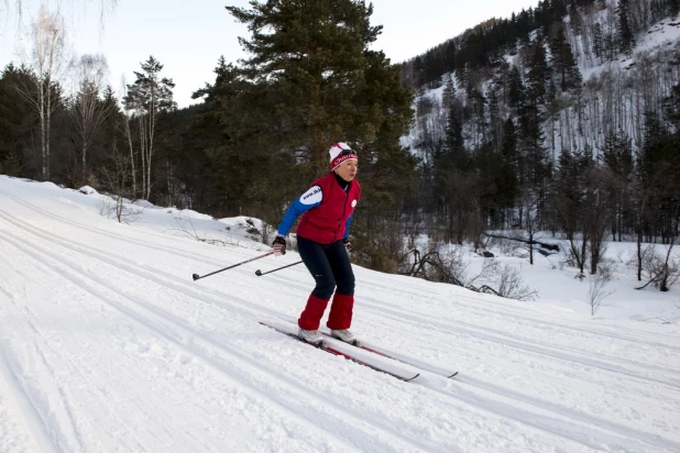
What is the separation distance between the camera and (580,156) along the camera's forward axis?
53.8 metres

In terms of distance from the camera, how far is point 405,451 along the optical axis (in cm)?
218

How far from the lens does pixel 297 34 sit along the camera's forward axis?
472 inches

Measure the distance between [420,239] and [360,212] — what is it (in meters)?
14.8

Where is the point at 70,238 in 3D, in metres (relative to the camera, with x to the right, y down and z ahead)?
(-6.00, 0.26, 9.26)

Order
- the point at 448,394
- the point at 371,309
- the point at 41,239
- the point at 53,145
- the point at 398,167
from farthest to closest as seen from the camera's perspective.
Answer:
the point at 53,145 > the point at 398,167 > the point at 41,239 > the point at 371,309 > the point at 448,394

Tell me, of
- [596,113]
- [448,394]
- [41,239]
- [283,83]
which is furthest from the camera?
[596,113]

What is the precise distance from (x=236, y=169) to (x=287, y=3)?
1207 centimetres

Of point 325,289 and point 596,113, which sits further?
point 596,113

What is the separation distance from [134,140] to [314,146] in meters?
22.8

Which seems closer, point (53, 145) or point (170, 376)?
point (170, 376)

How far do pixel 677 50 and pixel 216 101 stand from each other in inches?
3330

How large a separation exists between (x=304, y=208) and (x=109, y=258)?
5.30 meters

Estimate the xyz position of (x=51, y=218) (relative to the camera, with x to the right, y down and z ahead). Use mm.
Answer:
(-8489, -243, 12203)

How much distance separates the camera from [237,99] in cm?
1318

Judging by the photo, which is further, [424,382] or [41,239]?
[41,239]

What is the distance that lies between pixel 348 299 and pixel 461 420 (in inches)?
64.2

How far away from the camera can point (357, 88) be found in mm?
12477

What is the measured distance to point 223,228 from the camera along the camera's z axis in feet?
55.7

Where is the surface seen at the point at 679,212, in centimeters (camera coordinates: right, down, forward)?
(2887, -117, 3531)

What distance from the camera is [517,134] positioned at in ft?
196

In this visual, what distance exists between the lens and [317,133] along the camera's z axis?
12.7 m

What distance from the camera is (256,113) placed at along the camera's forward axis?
12.8 metres
